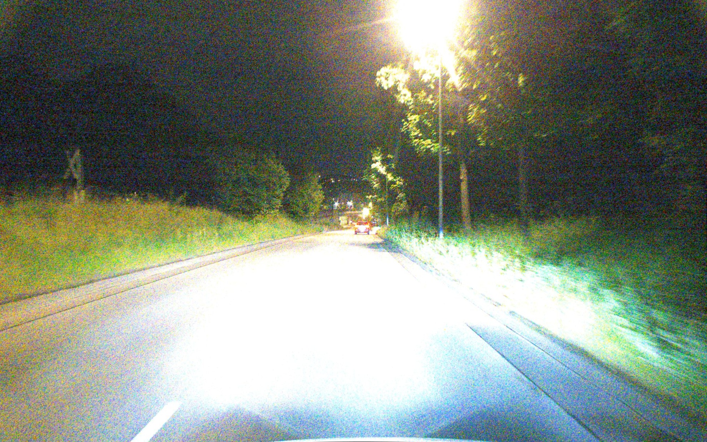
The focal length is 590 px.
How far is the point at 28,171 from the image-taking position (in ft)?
141

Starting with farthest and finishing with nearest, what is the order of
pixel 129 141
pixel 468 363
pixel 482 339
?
pixel 129 141 → pixel 482 339 → pixel 468 363

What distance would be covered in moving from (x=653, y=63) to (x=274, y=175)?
35175 millimetres

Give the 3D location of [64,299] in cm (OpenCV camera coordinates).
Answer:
(-535, 142, 1080)

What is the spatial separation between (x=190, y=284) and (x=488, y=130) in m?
8.76

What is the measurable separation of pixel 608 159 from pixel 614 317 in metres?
17.2

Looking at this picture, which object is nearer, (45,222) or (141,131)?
(45,222)

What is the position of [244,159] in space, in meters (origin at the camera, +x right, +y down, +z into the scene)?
(-7.87, -3.82, 40.90)

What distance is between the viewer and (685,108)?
1636 cm

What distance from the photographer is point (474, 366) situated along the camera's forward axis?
6.32 metres

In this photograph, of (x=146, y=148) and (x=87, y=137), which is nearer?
(x=87, y=137)

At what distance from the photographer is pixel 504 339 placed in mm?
7849

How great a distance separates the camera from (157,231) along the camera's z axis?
71.4 ft

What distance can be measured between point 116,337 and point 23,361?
4.32 feet

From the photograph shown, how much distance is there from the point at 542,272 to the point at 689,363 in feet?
15.7

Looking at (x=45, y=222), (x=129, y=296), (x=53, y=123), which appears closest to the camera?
(x=129, y=296)

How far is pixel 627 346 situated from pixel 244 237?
26712 mm

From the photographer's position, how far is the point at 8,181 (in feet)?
131

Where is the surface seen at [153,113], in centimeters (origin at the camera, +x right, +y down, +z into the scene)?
(-1889, -903, 5449)

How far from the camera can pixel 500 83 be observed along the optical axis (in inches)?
606

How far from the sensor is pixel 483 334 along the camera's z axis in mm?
8182

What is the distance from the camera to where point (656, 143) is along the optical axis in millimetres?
16434
